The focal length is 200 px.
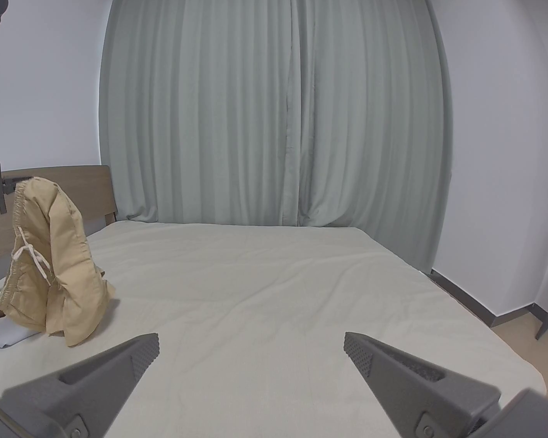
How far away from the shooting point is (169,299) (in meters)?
0.534

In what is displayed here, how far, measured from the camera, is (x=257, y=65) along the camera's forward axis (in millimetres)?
1227

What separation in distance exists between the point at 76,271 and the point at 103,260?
527 mm

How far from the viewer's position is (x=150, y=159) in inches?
52.67

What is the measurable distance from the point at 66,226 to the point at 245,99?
1.317 m

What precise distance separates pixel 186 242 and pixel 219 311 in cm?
63.5

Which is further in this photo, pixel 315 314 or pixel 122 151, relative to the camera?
pixel 122 151

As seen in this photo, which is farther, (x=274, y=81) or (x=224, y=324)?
(x=274, y=81)

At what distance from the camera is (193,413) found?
22.8cm

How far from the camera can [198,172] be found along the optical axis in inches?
54.85

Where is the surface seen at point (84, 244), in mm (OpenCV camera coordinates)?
(-441, 52, 344)

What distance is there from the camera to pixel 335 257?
93.9 centimetres

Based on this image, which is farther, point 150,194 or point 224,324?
point 150,194

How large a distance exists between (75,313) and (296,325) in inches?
21.25

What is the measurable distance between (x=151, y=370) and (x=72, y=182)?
135.0 cm

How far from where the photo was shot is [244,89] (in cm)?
126.0

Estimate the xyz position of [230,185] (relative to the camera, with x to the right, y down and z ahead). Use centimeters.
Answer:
(-31.3, -24.3, 143.2)

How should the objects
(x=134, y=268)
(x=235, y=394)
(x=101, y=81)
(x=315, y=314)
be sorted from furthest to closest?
(x=101, y=81) > (x=134, y=268) > (x=315, y=314) > (x=235, y=394)

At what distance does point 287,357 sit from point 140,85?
1861 mm

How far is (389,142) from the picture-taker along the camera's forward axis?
1.345m

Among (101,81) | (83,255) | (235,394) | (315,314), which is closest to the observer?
(235,394)

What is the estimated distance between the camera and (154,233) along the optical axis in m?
1.140

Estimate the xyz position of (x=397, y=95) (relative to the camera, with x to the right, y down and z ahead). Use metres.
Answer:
(0.933, -0.926, 1.261)
